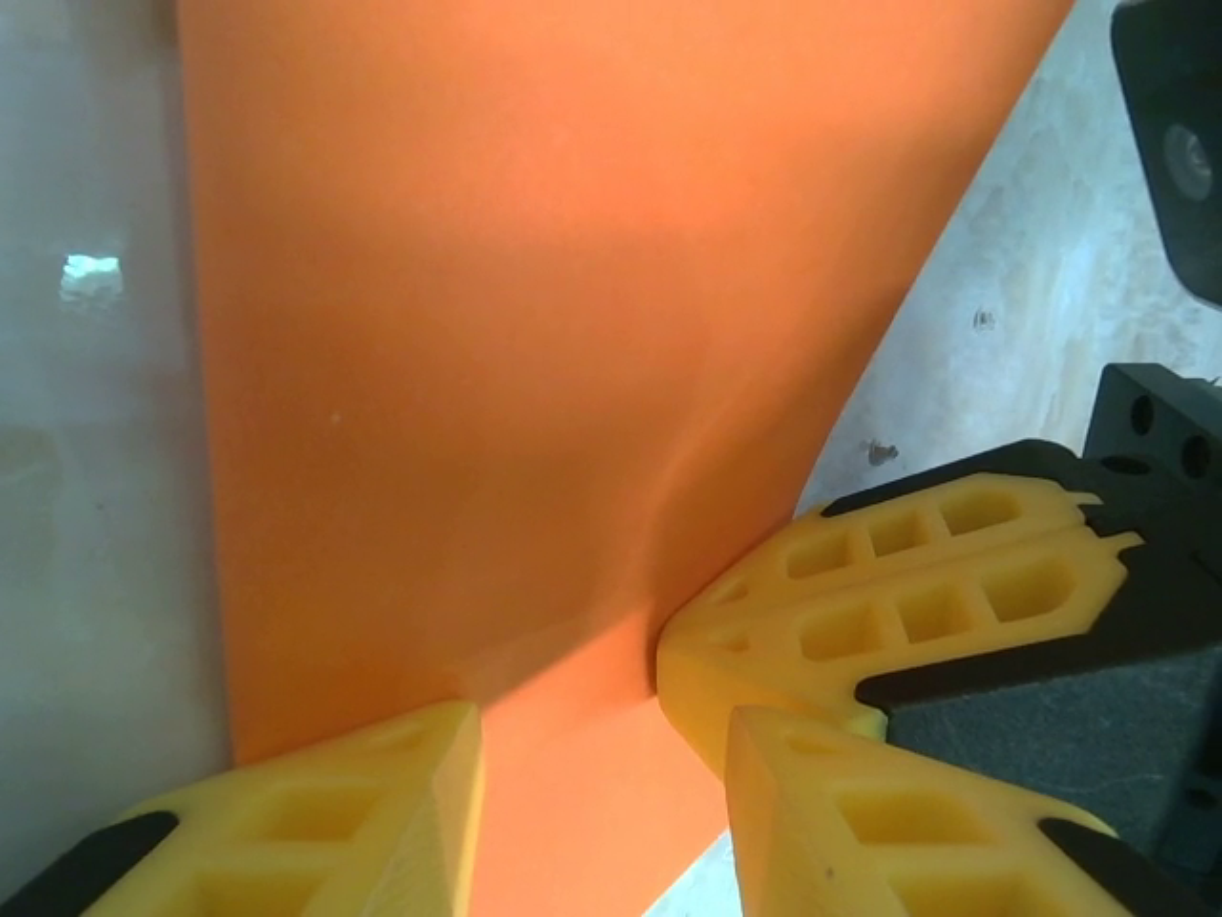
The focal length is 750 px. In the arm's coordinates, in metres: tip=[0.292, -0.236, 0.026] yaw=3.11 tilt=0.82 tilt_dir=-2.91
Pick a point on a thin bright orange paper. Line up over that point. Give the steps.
Thin bright orange paper: pixel (558, 268)
Where the gripper would land: (544, 702)
Error right in the picture ≈ 0.003 m
Error up in the picture ≈ 0.056 m
Picture right, in the arm's axes = (cos(yaw), sin(yaw)) = (cos(3.11), sin(3.11)) = (-1.000, 0.032)
Picture up, in the arm's axes = (-sin(yaw), cos(yaw)) = (-0.032, -1.000)
Move = error right × picture right + error up × picture up = 0.003 × (-1.000, 0.032) + 0.056 × (-0.032, -1.000) = (-0.005, -0.056) m
Goal = tip + move = (0.292, -0.236) + (-0.005, -0.056) = (0.287, -0.292) m
Length of the move = √((-0.005)² + (-0.056)²) = 0.056 m
Lined up already (within 0.02 m)? 0.056 ≥ 0.02, so no
